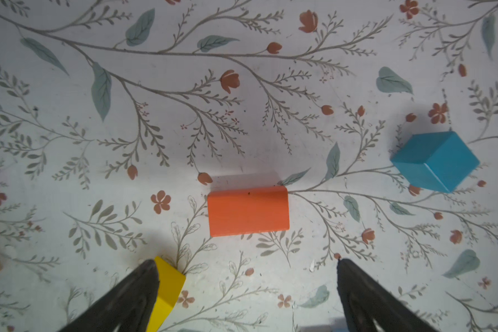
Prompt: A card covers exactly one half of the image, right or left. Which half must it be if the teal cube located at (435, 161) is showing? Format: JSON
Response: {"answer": "left"}

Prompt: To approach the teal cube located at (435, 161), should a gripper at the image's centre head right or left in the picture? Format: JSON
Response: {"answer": "right"}

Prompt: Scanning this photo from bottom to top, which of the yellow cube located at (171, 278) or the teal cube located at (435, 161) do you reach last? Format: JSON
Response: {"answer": "the teal cube"}

